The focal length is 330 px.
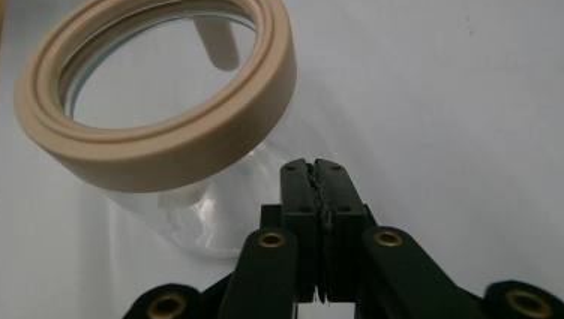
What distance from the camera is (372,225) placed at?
0.079 m

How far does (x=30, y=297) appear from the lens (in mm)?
155

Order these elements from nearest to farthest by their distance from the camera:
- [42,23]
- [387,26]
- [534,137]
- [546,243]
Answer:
[546,243]
[534,137]
[387,26]
[42,23]

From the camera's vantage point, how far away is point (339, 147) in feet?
0.588

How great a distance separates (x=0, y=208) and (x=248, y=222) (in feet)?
0.473

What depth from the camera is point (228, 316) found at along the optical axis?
49mm

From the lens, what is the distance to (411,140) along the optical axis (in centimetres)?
17.7

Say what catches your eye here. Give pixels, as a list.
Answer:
- beige ring [152,134]

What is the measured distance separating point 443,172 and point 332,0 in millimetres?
157

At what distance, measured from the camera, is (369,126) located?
18.4 cm

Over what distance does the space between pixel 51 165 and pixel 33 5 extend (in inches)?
7.34

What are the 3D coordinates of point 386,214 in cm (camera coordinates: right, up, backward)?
(5.0, -2.7, -15.7)

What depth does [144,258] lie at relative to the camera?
0.159 meters

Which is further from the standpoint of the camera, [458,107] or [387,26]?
[387,26]

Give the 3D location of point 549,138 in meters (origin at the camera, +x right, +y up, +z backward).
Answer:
(0.139, 0.011, -0.168)

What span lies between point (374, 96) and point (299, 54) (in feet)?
0.197

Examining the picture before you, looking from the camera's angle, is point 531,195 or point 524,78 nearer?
point 531,195

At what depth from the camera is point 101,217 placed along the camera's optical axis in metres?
0.174
